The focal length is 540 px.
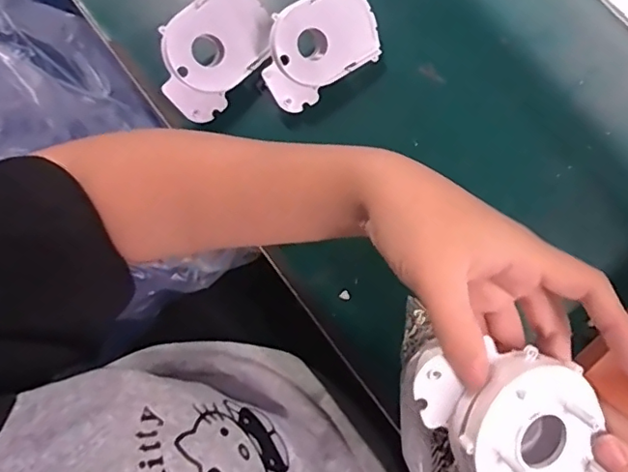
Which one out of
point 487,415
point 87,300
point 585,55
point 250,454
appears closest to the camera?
point 487,415

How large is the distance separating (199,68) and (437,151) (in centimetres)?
19.2

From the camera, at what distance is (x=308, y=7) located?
393 mm

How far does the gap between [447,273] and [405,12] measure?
280 millimetres

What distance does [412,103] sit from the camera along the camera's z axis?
41.8 centimetres

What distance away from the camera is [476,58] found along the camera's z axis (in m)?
0.416

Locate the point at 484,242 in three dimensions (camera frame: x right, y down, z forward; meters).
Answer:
(0.076, 0.003, 0.232)

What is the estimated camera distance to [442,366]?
0.806 feet

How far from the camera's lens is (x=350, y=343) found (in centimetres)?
39.7

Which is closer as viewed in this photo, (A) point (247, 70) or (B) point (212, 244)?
(B) point (212, 244)

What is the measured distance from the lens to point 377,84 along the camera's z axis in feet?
1.377

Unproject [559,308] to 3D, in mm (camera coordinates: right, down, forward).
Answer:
(119, 35, 253)

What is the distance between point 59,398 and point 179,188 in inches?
4.43

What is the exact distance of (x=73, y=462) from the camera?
0.255 meters

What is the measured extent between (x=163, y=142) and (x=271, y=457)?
0.182 metres

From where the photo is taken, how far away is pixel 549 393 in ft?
0.772

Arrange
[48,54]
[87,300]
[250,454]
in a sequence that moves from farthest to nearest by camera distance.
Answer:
[48,54] → [87,300] → [250,454]

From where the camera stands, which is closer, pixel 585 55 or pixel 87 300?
pixel 87 300

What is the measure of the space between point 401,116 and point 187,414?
0.829ft

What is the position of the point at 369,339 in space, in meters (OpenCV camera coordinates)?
(0.042, 0.071, 0.396)

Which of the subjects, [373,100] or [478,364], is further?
[373,100]

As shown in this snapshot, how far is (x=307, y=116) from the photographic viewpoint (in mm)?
424
